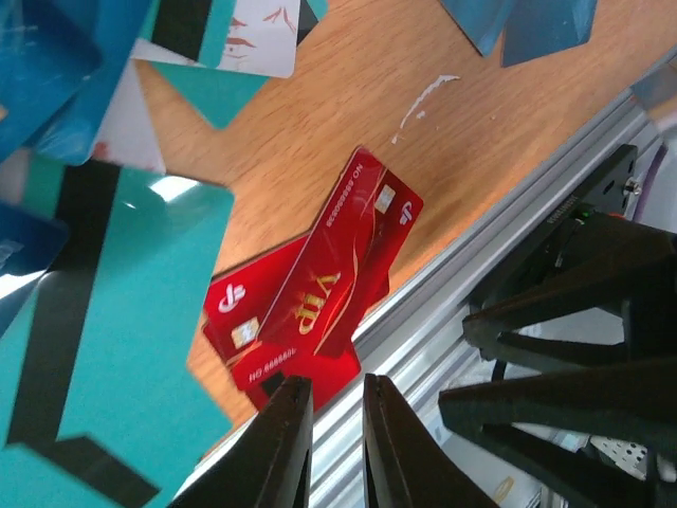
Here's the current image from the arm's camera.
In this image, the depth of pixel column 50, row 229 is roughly 10 cm.
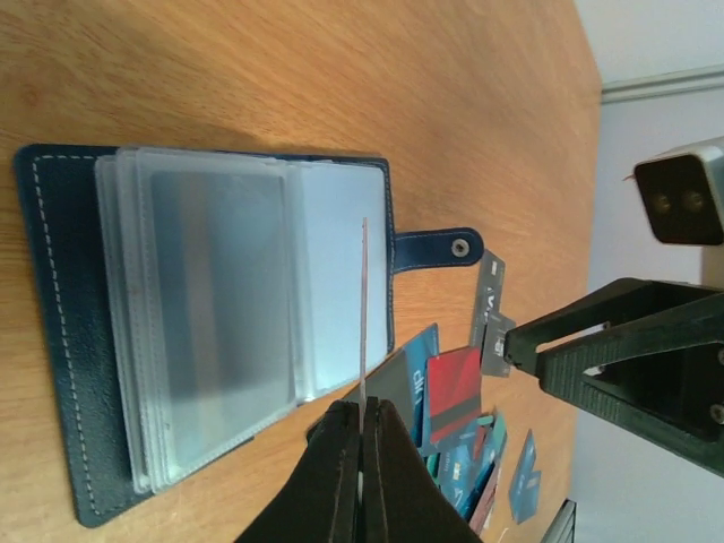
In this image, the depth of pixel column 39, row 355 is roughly 11 cm.
